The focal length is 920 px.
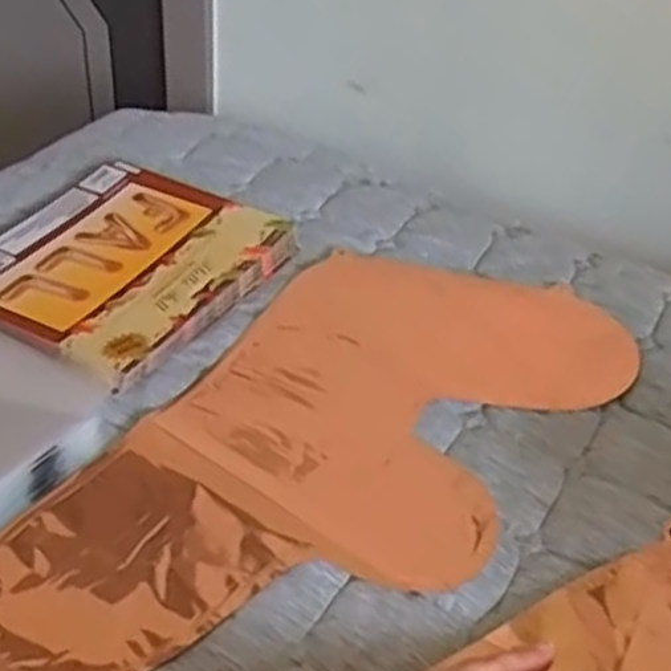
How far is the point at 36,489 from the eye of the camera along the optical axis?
47.0cm

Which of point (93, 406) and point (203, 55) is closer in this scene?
point (93, 406)

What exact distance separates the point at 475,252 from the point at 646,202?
24.8cm

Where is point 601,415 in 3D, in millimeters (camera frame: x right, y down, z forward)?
(158, 48, 549)

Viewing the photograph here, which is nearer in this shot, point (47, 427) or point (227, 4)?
point (47, 427)

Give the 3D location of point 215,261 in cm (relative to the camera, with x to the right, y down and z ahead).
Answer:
(-8.2, -5.0, 62.4)

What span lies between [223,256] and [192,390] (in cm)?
12.7

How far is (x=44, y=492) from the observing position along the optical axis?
0.47 meters

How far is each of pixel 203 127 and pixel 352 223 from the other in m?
0.19

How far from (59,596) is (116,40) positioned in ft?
2.69

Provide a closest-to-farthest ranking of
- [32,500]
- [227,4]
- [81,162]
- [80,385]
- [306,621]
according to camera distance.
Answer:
[306,621] < [32,500] < [80,385] < [81,162] < [227,4]

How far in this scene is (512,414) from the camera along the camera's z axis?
1.803 ft

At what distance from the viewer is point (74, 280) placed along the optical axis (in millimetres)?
598

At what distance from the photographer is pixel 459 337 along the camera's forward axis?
0.59 m

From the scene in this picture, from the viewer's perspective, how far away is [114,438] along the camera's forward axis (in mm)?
505

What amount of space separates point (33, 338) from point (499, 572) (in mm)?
302

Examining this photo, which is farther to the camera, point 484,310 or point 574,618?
point 484,310

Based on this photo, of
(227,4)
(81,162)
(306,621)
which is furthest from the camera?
(227,4)

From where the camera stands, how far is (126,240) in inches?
25.27

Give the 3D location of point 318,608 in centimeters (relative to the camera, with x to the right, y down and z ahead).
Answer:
(-0.8, 12.9, 43.1)

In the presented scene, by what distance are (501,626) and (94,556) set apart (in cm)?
19.7

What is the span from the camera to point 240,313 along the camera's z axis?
0.60 metres

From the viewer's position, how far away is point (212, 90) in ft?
3.39
